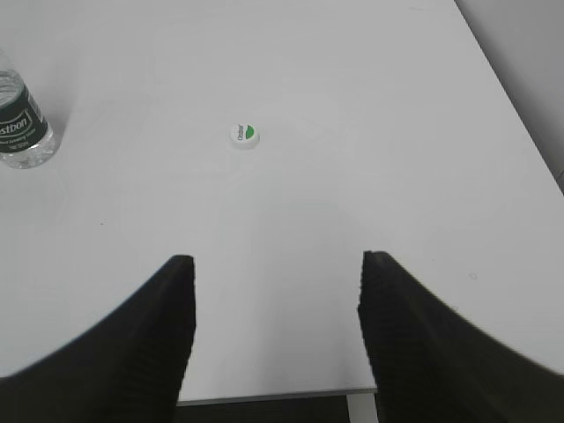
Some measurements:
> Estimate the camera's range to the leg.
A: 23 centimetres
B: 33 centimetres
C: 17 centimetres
B: 33 centimetres
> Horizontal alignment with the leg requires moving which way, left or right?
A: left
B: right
B: right
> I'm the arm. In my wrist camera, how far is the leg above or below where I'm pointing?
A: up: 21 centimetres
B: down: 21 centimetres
B: down: 21 centimetres
